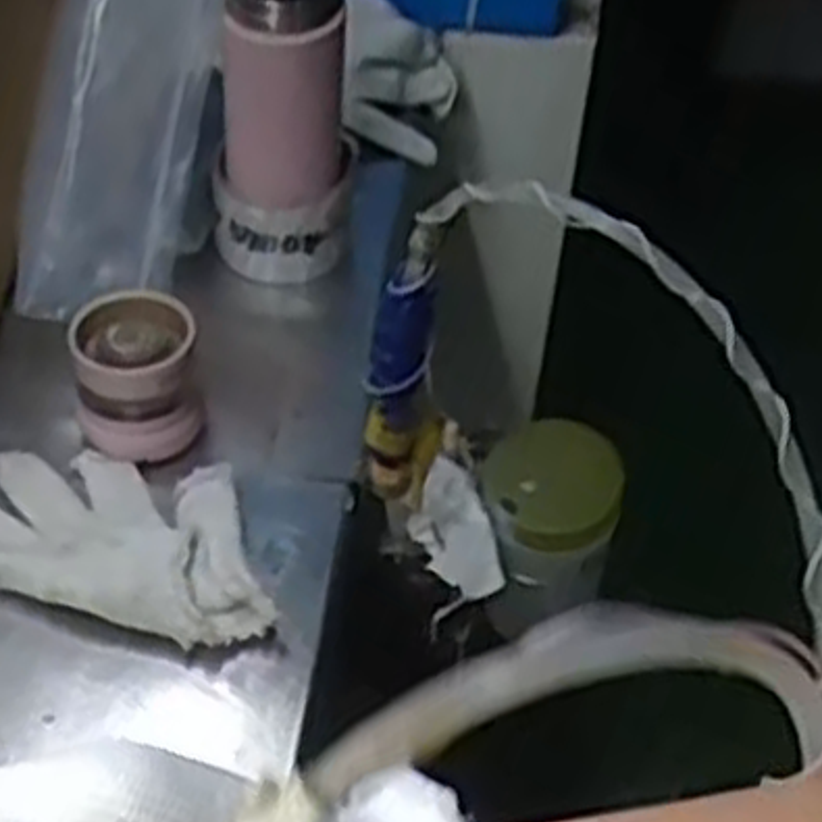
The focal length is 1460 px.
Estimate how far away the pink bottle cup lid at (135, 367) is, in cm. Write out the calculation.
Edge pixels: (135, 290), (135, 465)
Real size ≈ 9.4 cm
Size in the image = 465 - 290 = 175 px
Depth = focal length * real size / size in the image = 1460 * 9.4 / 175 = 78.4 cm
